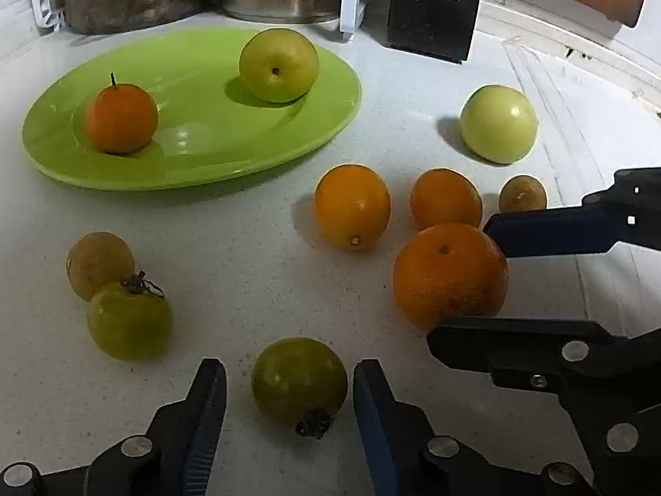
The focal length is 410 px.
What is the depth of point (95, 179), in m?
0.171
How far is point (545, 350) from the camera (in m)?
0.088
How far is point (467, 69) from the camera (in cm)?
33.4
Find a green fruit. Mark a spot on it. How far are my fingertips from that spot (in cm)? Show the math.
Where the fingertips would meet: pixel (288, 372), depth ≈ 13.1 cm
Green fruit: pixel (299, 380), depth ≈ 11.1 cm
Forward = object depth - fingertip depth = 11.1 - 13.1 = -2.0 cm
Right of the fingertips ≈ 0.3 cm
Down from the fingertips ≈ -0.3 cm
Total distance = √(forward² + right² + down²) = √((-2.0)² + 0.3² + (-0.3)²) = 2.0 cm
